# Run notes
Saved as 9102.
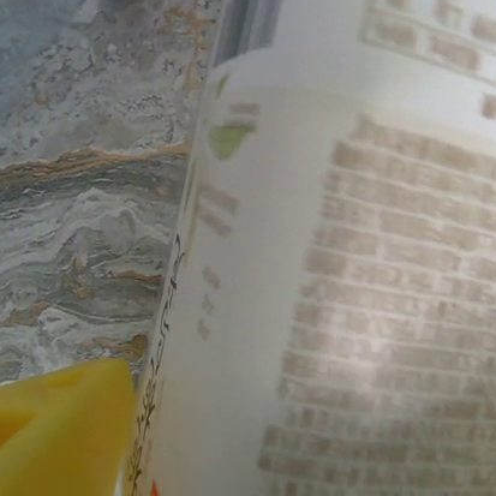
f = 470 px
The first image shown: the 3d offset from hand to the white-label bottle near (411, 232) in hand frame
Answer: 12 mm to the right, then 48 mm up, then 25 mm back
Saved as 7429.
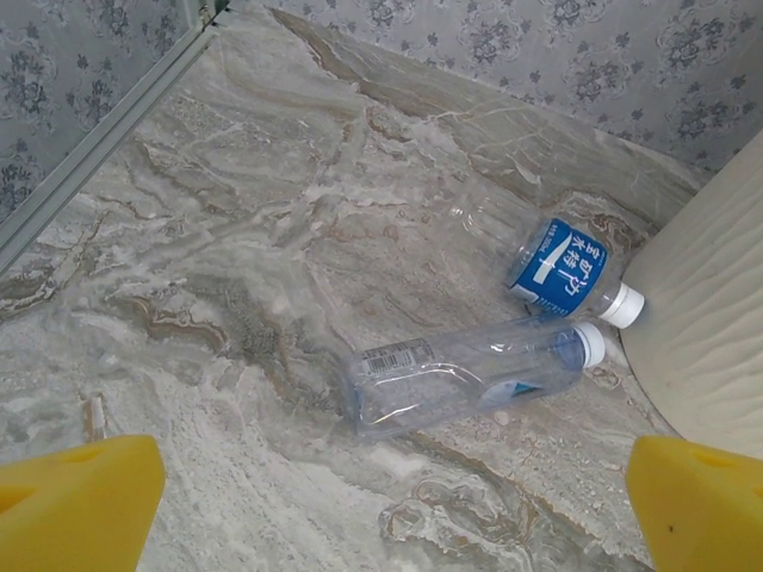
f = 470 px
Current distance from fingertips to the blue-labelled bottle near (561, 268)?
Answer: 267 mm
